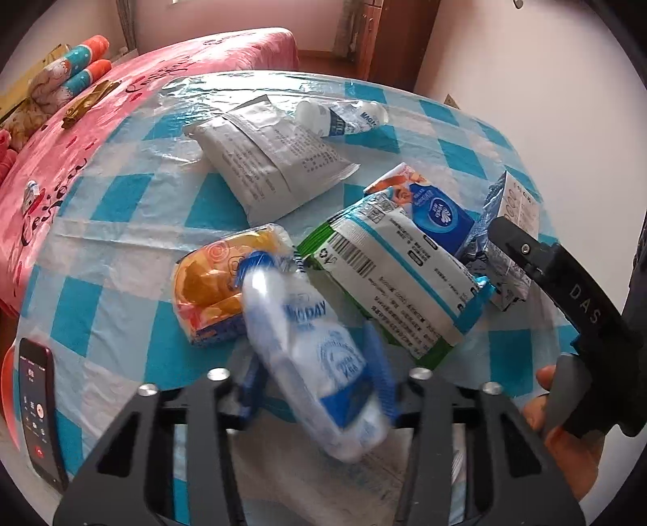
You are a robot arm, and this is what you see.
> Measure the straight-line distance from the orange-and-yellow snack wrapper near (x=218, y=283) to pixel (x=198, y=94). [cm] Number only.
29.4
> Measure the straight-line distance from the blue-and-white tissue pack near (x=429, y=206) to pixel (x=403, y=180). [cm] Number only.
2.7
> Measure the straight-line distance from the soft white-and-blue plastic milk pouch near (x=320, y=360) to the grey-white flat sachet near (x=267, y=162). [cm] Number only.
13.8
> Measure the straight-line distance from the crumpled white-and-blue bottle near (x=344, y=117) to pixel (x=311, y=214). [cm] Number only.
10.7
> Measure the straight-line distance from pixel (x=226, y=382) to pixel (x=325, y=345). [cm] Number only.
4.1
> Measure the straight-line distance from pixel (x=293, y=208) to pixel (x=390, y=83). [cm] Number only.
156.7
